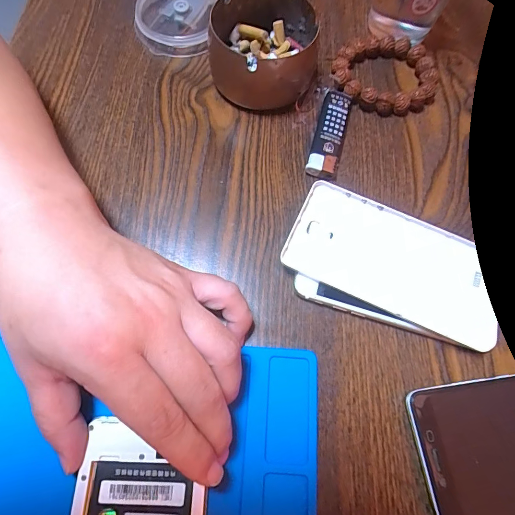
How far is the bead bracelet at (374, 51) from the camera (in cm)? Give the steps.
Edge pixels: (331, 74), (438, 74)
Actual span ≈ 9.3 cm
Span in the image = 438 - 331 = 107 px
Focal length ≈ 350 px
Depth = focal length × actual span / span in the image = 350 × 9.3 / 107 = 30.4 cm
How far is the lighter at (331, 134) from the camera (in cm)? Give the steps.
Edge pixels: (341, 92), (319, 178)
Actual span ≈ 7.2 cm
Span in the image = √((341 - 319)² + (178 - 92)²) = 89 px
Depth = focal length × actual span / span in the image = 350 × 7.2 / 89 = 28.3 cm
